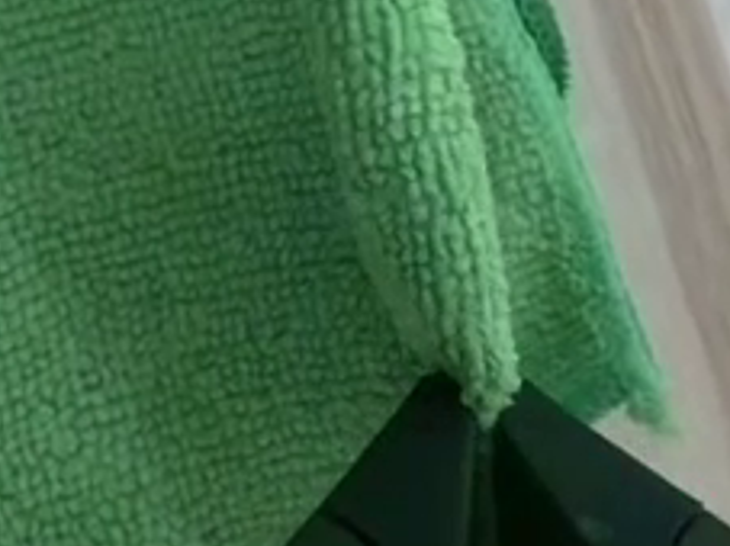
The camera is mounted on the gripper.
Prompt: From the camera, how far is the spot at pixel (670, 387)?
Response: ~6.0 inches

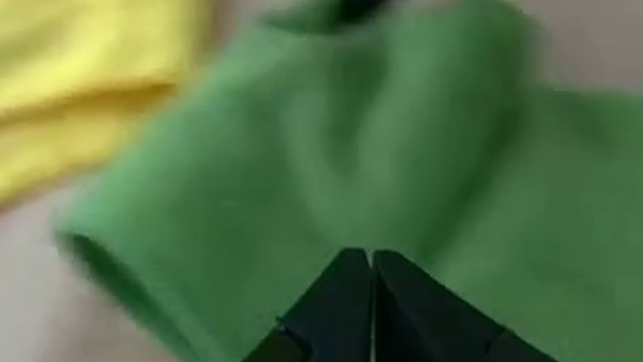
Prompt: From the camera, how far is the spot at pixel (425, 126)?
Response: ~5.5 inches

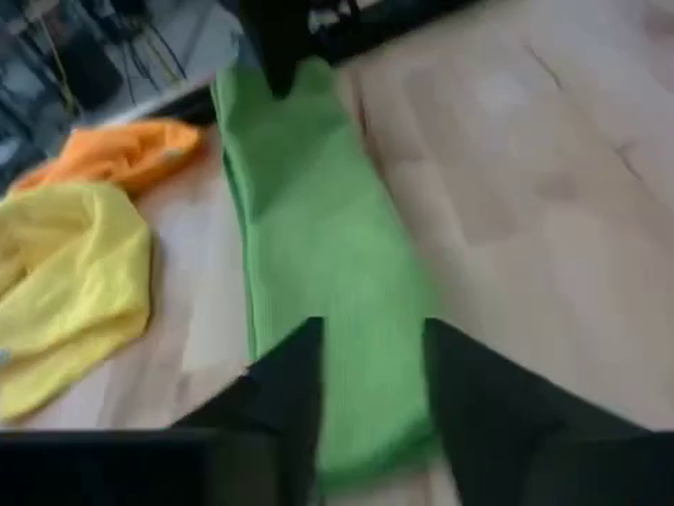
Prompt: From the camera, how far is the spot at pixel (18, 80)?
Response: ~160.8 inches

